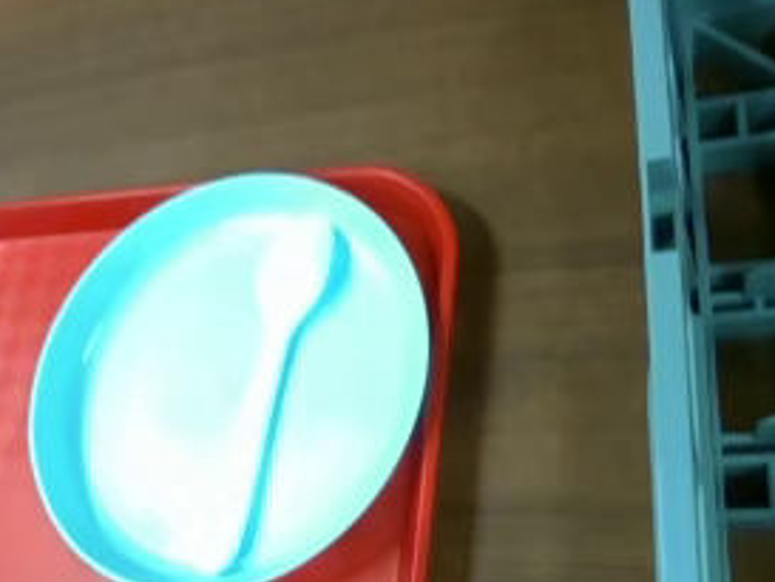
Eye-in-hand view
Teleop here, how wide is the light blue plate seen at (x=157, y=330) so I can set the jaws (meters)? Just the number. 0.19
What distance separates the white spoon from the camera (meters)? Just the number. 0.39
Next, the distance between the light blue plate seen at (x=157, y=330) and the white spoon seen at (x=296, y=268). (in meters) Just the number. 0.07
